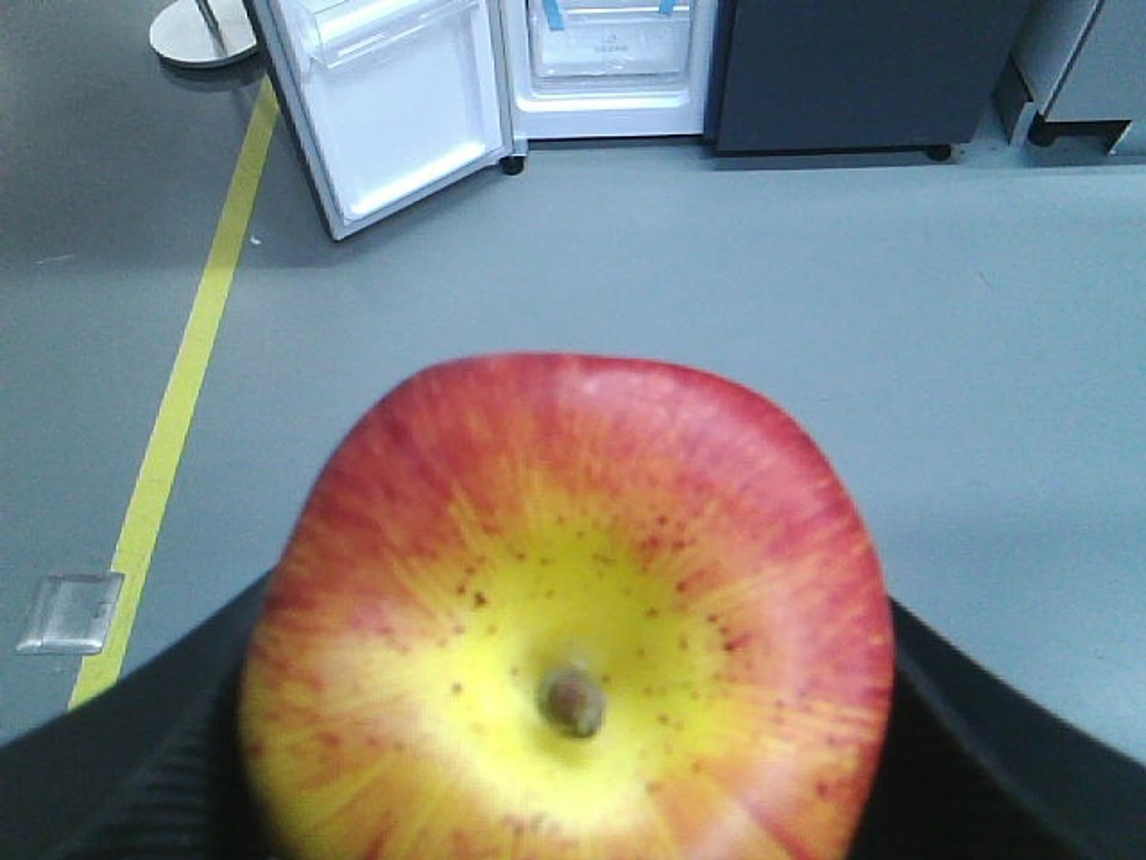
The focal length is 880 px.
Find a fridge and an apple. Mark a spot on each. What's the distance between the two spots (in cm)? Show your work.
Fridge: pixel (407, 97), depth ~ 143.9 cm
Apple: pixel (575, 619), depth ~ 8.8 cm
Offset in the image plane ~ 58.1 cm
Depth offset = 143.9 - 8.8 = 135.1 cm
Straight-line distance = sqrt(offset in the image plane**2 + depth offset**2) = sqrt(58.1**2 + 135.1**2) = 147.1 cm
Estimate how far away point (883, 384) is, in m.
1.401
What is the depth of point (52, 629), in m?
1.213
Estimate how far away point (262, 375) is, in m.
1.449
